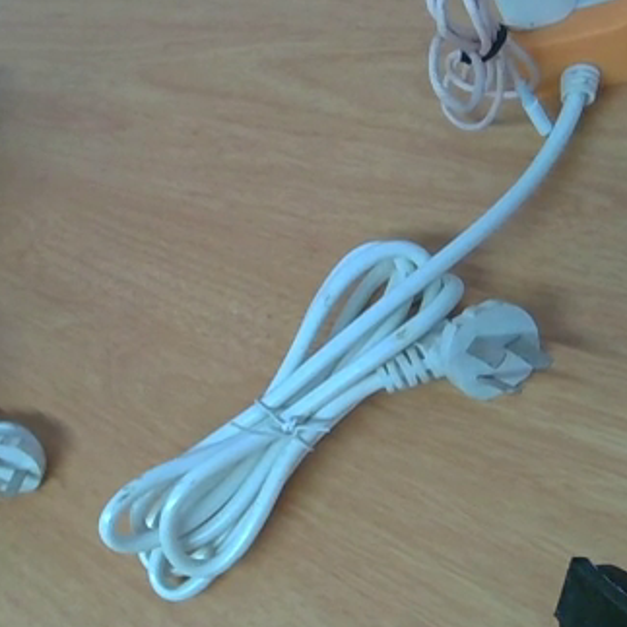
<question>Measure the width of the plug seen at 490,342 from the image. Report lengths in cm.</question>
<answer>About 3.5 centimetres.</answer>
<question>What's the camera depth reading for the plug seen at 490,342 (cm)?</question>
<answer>About 26.2 centimetres.</answer>
